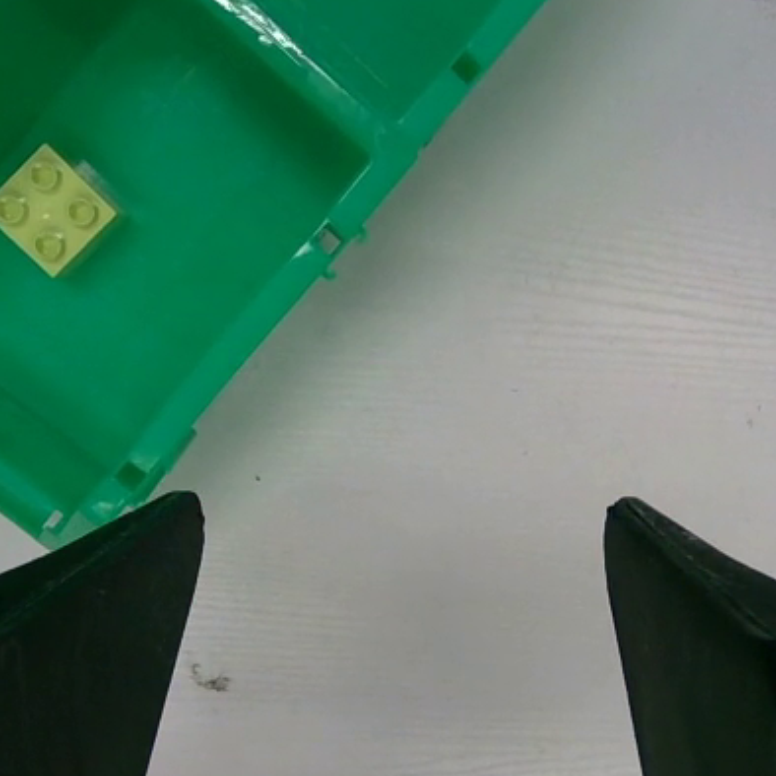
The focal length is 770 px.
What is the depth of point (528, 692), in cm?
33.3
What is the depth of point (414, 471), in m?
0.31
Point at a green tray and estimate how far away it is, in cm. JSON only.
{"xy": [243, 91], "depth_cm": 27.4}
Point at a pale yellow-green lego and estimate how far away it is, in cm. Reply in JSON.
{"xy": [46, 209], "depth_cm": 25.5}
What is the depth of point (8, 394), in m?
0.28
